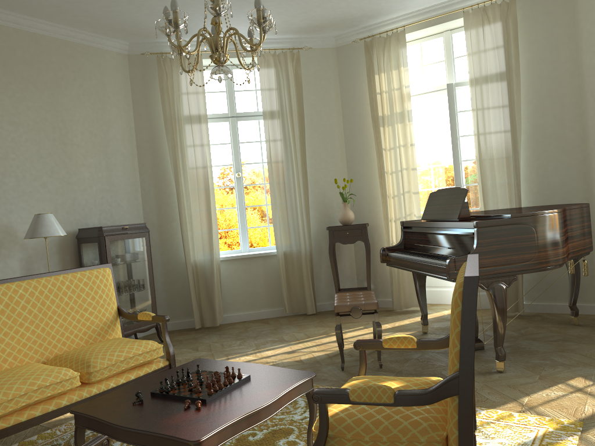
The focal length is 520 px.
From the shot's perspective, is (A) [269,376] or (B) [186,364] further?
(B) [186,364]

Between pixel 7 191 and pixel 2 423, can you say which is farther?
pixel 7 191

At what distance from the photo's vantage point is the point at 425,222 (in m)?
4.68

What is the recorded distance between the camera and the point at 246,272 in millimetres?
6691

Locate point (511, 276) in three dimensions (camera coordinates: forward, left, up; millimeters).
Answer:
(3869, -1603, -404)

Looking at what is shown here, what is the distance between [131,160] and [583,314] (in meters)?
5.43

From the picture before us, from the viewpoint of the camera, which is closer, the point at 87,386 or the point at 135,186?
the point at 87,386

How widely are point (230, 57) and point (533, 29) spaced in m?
3.57

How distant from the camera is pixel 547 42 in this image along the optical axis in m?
5.45

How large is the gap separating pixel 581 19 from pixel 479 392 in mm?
3968

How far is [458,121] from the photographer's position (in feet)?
20.0

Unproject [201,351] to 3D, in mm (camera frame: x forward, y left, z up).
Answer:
(5343, 991, -1328)

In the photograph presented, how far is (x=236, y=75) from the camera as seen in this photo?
6.97m

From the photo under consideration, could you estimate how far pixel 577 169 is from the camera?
212 inches

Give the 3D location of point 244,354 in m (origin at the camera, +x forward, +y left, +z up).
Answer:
(5.06, 0.52, -1.29)

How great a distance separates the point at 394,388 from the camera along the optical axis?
6.93 ft

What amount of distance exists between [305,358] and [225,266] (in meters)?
2.26

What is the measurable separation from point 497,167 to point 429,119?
4.10 feet

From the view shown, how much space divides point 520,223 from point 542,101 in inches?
91.3

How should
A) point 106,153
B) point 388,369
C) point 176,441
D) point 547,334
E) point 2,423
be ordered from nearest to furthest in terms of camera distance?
point 176,441
point 2,423
point 388,369
point 547,334
point 106,153

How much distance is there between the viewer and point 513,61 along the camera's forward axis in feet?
18.0

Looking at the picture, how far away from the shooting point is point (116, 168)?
6.18m

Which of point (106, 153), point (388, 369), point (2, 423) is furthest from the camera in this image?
point (106, 153)
